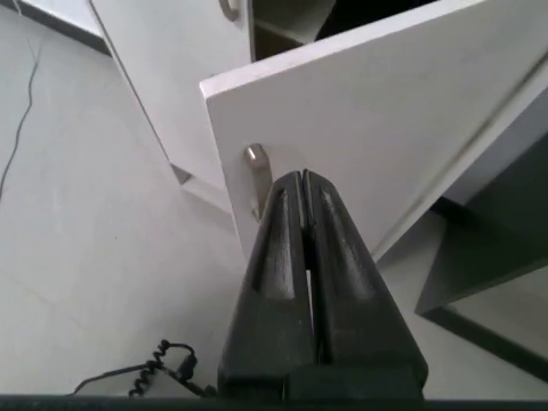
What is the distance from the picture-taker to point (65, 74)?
1.298 m

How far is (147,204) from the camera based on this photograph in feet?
3.599

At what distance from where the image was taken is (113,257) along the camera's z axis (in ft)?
3.466

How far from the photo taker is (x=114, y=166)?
45.48 inches

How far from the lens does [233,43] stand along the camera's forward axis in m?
0.416

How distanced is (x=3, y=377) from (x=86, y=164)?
623mm

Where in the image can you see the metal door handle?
[254, 171]

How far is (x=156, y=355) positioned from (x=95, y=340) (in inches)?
6.96

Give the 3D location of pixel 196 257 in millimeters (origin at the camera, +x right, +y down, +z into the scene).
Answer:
(-214, 143, 1031)

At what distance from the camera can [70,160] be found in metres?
1.179

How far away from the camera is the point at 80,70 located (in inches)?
51.07

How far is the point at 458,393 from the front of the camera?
0.863 m

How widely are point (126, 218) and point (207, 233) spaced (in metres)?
0.250

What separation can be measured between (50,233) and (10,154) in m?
0.333

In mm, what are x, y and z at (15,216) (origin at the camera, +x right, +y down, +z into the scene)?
(-786, 33, 1129)
